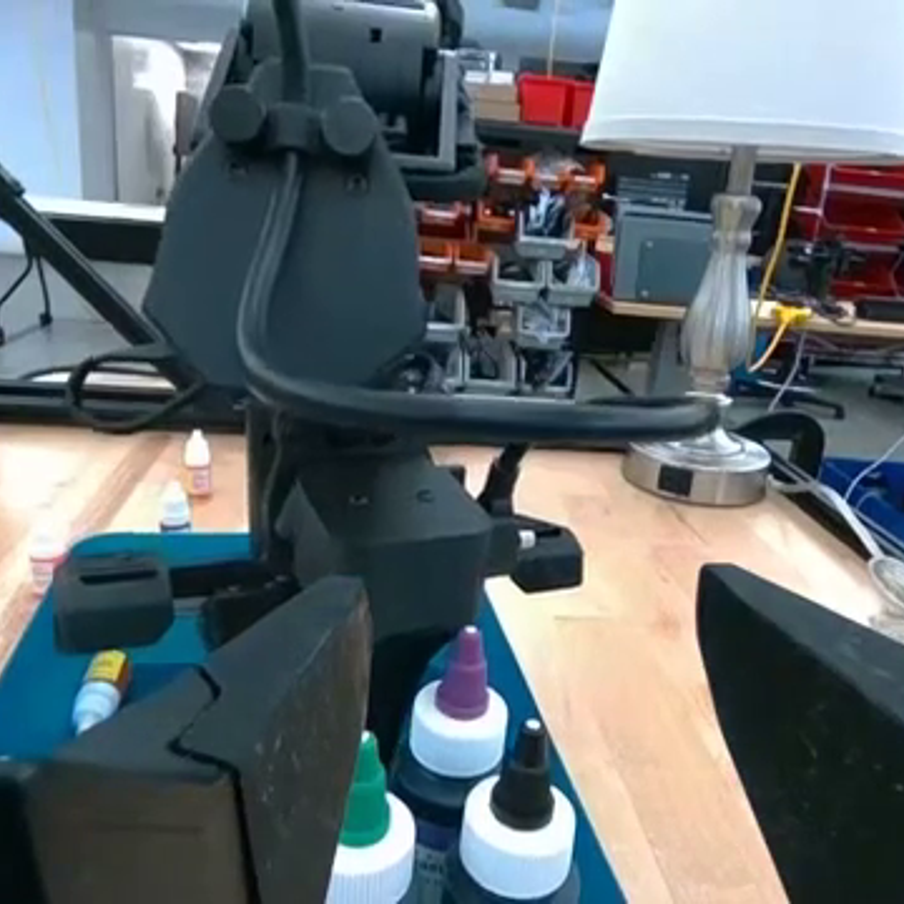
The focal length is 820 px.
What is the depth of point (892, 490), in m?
2.656
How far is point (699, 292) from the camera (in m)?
0.699
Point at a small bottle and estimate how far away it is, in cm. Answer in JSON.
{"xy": [106, 681], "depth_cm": 35.8}
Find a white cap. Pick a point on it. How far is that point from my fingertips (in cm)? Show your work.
Where the fingertips would meet: at (534, 593), depth ≈ 10.9 cm
White cap: at (518, 862), depth ≈ 19.0 cm
Forward = object depth − fingertip depth = 19.0 − 10.9 = 8.1 cm
Right of the fingertips ≈ 0.4 cm
Down from the fingertips ≈ 7.7 cm
Distance = √(forward² + right² + down²) = √(8.1² + 0.4² + 7.7²) = 11.2 cm
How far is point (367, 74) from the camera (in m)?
0.251
